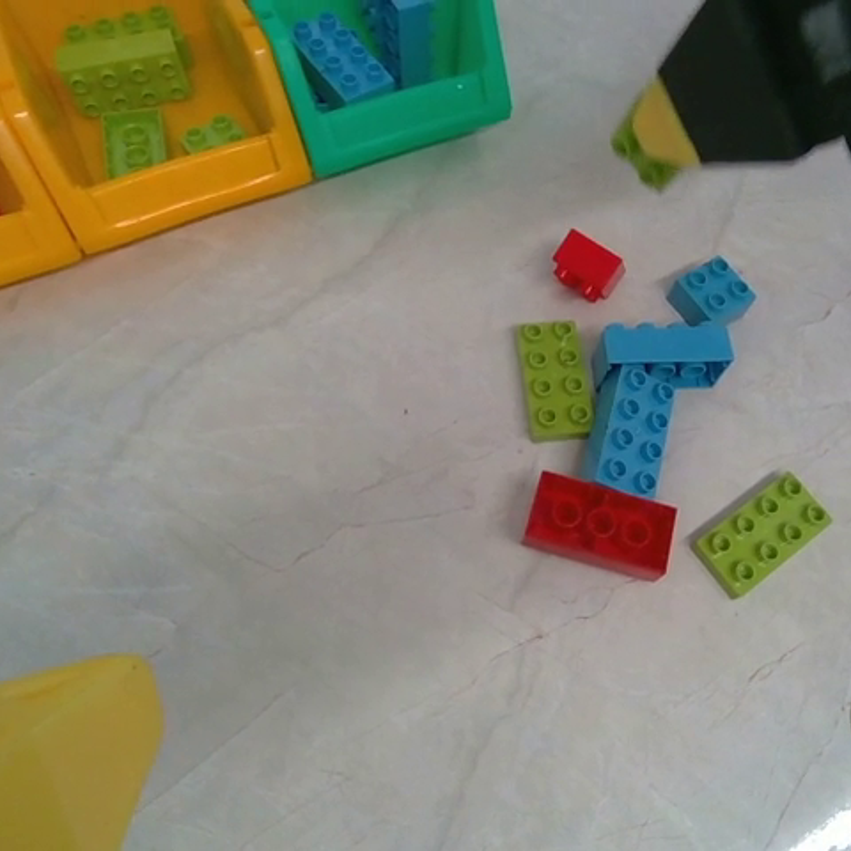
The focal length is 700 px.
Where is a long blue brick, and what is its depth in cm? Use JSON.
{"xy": [685, 355], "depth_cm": 33.8}
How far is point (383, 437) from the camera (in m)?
0.343
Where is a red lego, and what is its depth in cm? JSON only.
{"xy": [584, 522], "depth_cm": 31.2}
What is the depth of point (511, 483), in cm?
33.8
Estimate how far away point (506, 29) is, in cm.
46.8
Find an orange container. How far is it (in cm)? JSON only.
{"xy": [256, 105], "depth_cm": 38.0}
